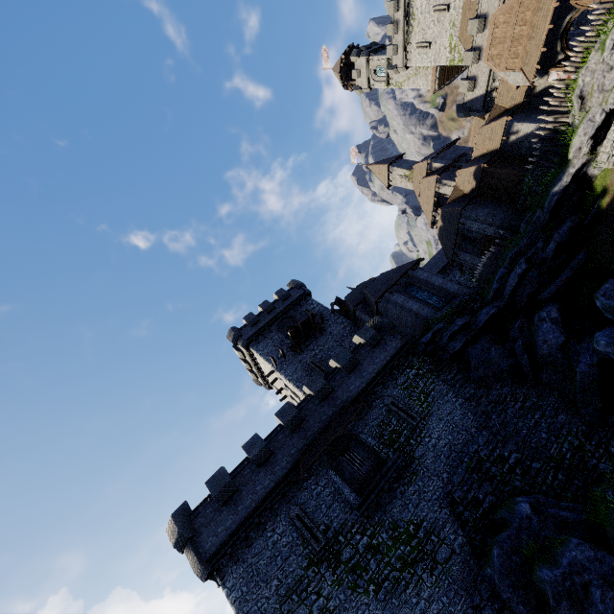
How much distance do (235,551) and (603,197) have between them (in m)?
30.9

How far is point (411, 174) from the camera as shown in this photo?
45.5 metres

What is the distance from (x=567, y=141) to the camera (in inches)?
821

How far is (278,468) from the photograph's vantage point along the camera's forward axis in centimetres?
1991

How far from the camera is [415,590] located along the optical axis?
50.0 ft

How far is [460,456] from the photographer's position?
1878 cm

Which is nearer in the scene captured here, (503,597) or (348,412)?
(503,597)

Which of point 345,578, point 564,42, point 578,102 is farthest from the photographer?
point 564,42

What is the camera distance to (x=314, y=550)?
55.9 ft

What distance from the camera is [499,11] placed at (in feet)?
79.5

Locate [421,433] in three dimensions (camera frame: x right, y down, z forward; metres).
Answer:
(7.50, 8.26, 20.09)

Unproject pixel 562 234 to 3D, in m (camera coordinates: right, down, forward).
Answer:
(17.11, -4.85, 20.55)

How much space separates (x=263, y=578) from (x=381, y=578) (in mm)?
6294

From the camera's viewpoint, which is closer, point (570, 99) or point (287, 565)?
point (287, 565)

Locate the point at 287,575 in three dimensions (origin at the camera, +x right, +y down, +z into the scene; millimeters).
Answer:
(-1060, 14453, 16547)

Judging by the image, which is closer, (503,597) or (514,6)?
(503,597)

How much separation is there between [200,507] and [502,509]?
1704 centimetres

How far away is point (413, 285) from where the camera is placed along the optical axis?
2938cm

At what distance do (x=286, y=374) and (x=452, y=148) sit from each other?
36476 mm

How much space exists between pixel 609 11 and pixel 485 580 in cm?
3202

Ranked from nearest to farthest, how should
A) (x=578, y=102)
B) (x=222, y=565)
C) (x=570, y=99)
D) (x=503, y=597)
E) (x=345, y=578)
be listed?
1. (x=503, y=597)
2. (x=345, y=578)
3. (x=222, y=565)
4. (x=578, y=102)
5. (x=570, y=99)

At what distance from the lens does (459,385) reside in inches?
850

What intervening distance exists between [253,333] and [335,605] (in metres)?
24.7
